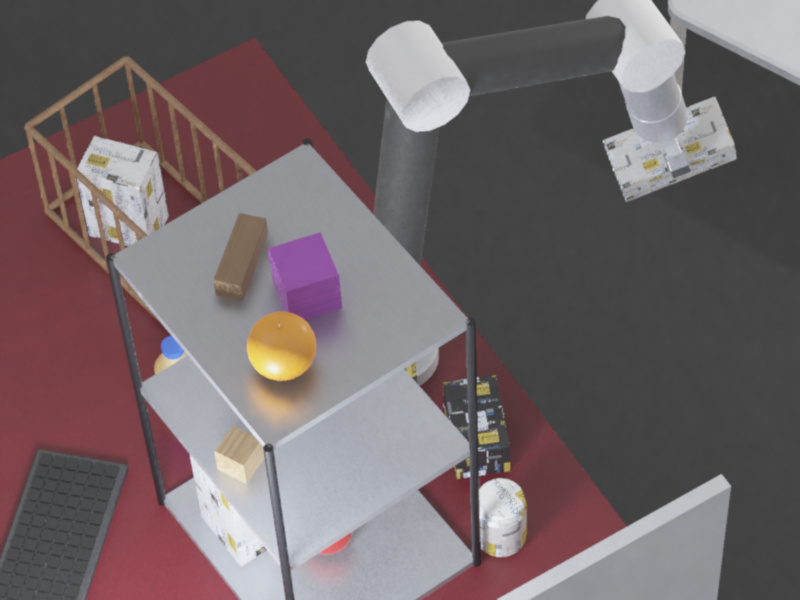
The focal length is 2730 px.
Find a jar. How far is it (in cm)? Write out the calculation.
Pixel: (502, 517)
Edges: (480, 518), (525, 518)
Size in pixels = 525 - 480 = 45 px
True size ~ 6.0 cm
Distance = focal length * true size / size in pixels = 2730 * 6.0 / 45 = 364.0 cm
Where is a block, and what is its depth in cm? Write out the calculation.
Pixel: (239, 454)
Edges: (222, 442), (256, 467)
Size in pixels = sqrt((256 - 222)**2 + (467 - 442)**2) = 42 px
True size ~ 5.4 cm
Distance = focal length * true size / size in pixels = 2730 * 5.4 / 42 = 351.0 cm
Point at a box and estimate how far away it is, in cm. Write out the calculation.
Pixel: (648, 159)
Edges: (614, 171), (726, 127)
Size in pixels = sqrt((726 - 614)**2 + (171 - 127)**2) = 120 px
True size ~ 16.5 cm
Distance = focal length * true size / size in pixels = 2730 * 16.5 / 120 = 375.4 cm
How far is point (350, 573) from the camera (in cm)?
364.1
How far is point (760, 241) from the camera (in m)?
4.942
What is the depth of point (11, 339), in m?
3.891
